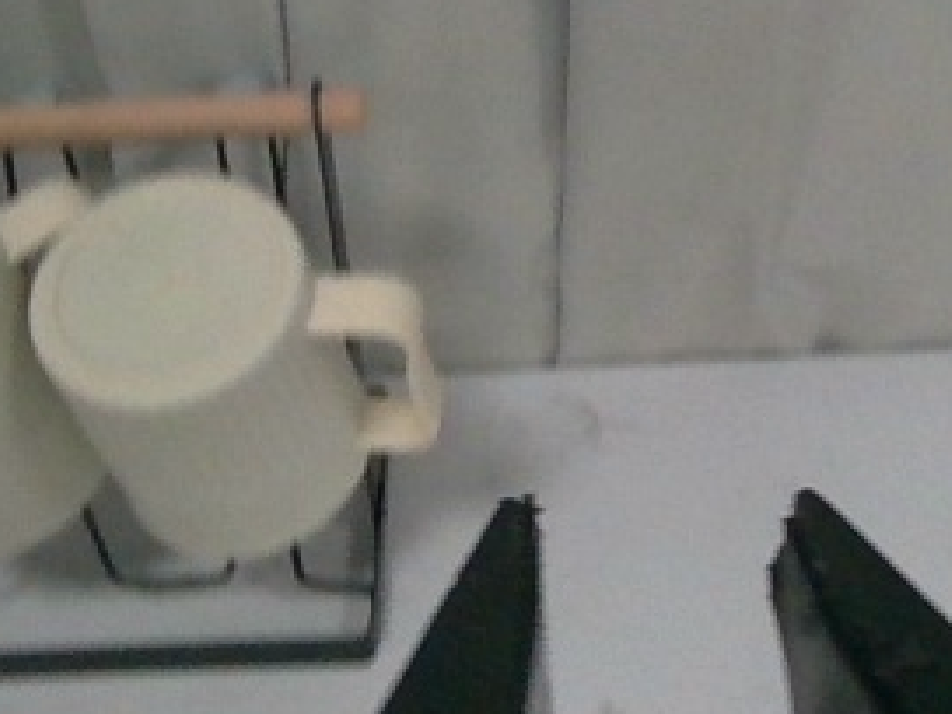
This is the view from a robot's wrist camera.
Quick check: width of the cup near (187, 330) in inches? Number only.
Answer: 3.2
What is the maximum extent of the cup near (187, 330) in inches? Number only.
Answer: 4.5
So how far away from us is the cup near (187, 330) in this picture in inches? Number only.
Answer: 14.2
